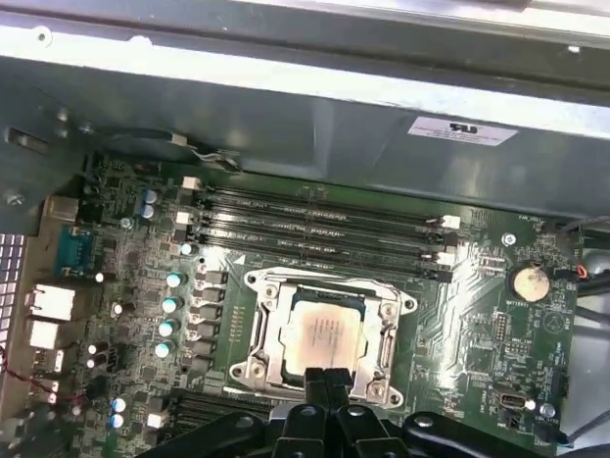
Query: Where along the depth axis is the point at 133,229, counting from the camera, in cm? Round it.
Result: 24 centimetres
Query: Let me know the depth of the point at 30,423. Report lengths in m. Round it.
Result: 0.21 metres
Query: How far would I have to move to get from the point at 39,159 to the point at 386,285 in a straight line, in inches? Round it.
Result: 7 inches
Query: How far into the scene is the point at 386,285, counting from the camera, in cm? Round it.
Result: 23 centimetres
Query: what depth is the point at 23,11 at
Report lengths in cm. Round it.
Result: 9 centimetres
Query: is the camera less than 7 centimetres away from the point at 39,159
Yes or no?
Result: no
